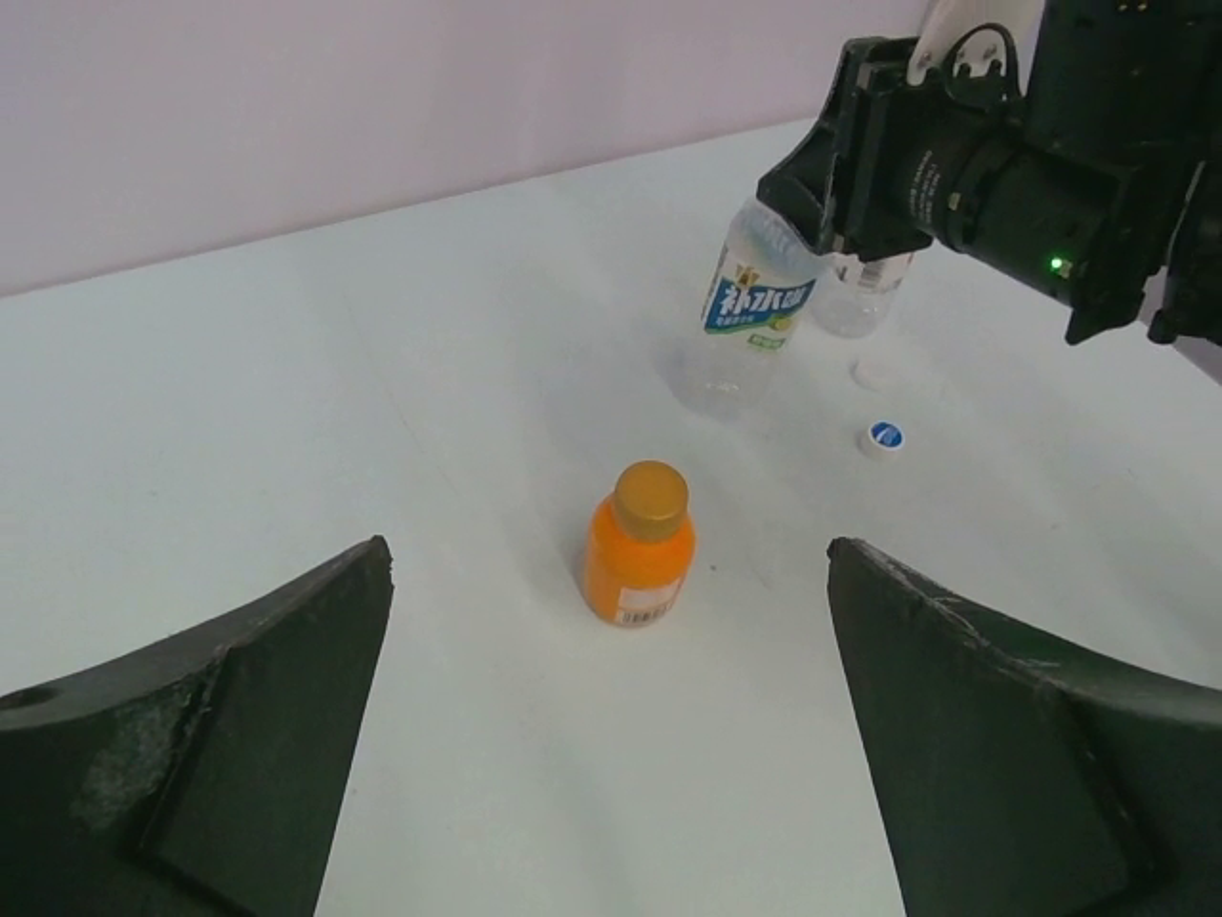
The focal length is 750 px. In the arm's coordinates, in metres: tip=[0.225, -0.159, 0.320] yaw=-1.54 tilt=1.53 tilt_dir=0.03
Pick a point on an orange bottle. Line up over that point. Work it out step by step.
Orange bottle: at (642, 533)
Going straight down, the gripper lands at: (563, 848)
Gap right in the image: about 0.033 m
Gap up in the image: about 0.137 m
Image right, in the arm's axes = (cos(yaw), sin(yaw)) = (cos(-1.54), sin(-1.54)) = (0.031, -1.000)
Image up, in the arm's axes = (-sin(yaw), cos(yaw)) = (1.000, 0.031)
Move = gap right * image right + gap up * image up = 0.033 * (0.031, -1.000) + 0.137 * (1.000, 0.031) = (0.138, -0.029) m
Target = tip + move = (0.225, -0.159) + (0.138, -0.029) = (0.363, -0.188) m
Distance to move = sqrt(0.138^2 + (-0.029)^2) = 0.141 m
Lined up before moving (within 0.02 m)? 0.141 >= 0.02, so no
